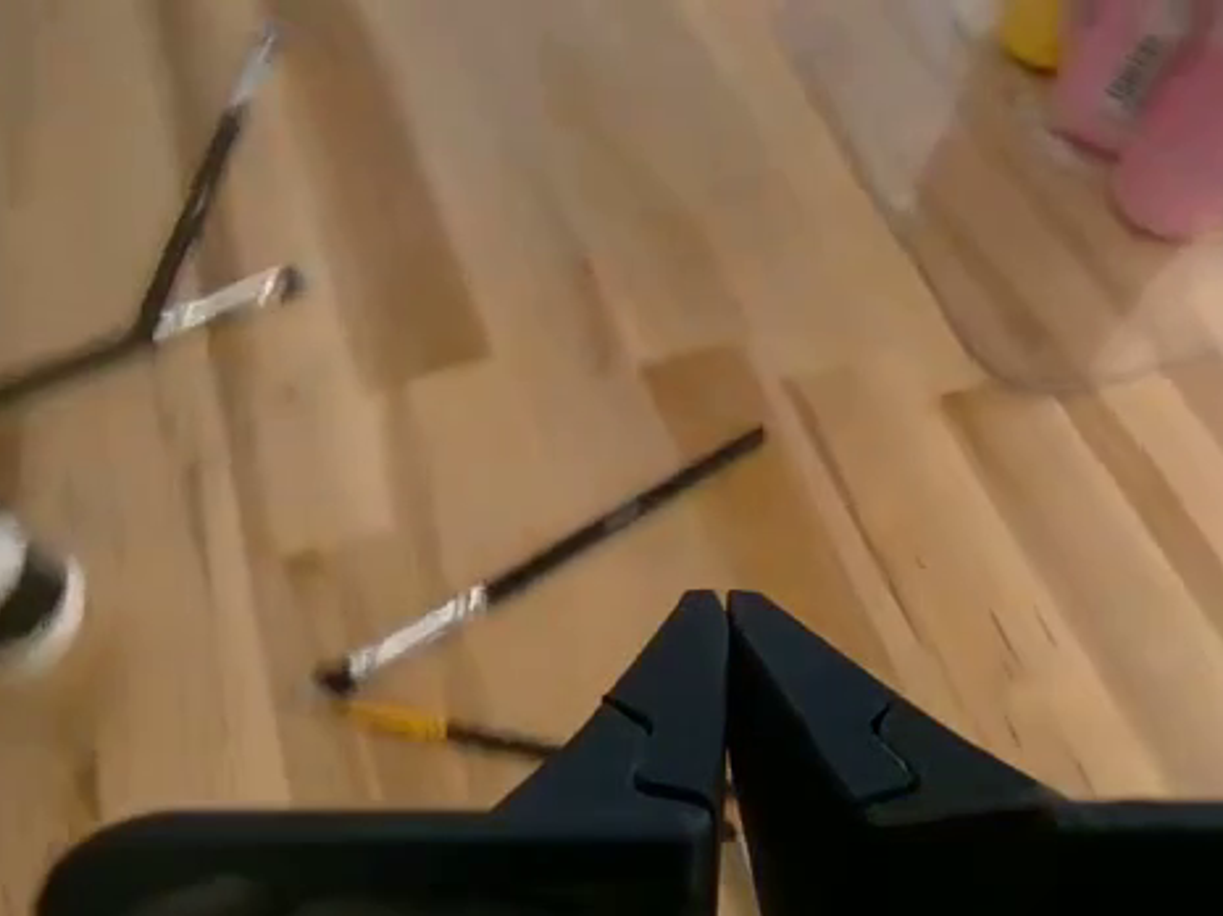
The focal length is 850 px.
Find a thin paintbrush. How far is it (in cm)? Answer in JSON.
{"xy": [340, 675], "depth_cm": 23.0}
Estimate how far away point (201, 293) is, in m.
0.288
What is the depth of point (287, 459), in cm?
26.2
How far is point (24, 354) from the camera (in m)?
0.273
